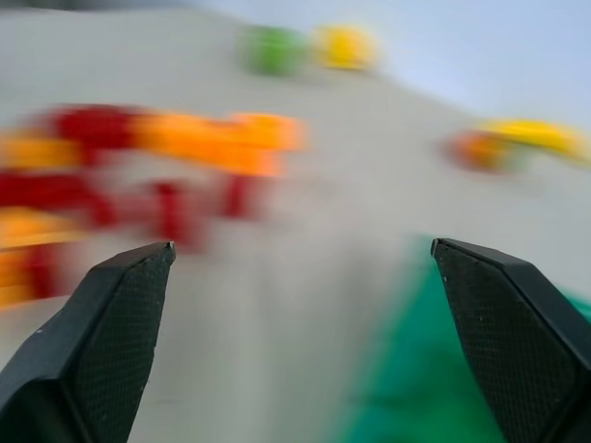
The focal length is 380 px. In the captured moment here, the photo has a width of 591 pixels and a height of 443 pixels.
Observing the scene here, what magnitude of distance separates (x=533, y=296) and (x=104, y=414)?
77mm

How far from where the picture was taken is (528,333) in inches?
2.59

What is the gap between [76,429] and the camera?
5.8 centimetres

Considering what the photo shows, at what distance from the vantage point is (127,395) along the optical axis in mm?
70

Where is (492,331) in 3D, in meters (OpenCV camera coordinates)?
(0.039, 0.022, 0.076)

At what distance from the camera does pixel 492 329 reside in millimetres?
76

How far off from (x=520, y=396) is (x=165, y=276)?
81 mm

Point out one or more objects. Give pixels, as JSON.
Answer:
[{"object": "bin", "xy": [418, 387]}]

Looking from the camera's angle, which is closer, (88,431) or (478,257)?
(88,431)

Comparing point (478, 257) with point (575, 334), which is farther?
point (478, 257)

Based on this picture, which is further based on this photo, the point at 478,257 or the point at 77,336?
the point at 478,257

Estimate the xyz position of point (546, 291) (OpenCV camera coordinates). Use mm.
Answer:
(45, 13, 69)

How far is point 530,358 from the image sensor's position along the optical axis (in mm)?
65

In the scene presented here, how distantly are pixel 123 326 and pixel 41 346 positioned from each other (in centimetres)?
1.3

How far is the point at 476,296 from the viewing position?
8.2cm

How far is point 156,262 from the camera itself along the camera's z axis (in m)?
0.09

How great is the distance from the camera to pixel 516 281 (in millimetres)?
71

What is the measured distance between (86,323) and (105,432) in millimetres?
19
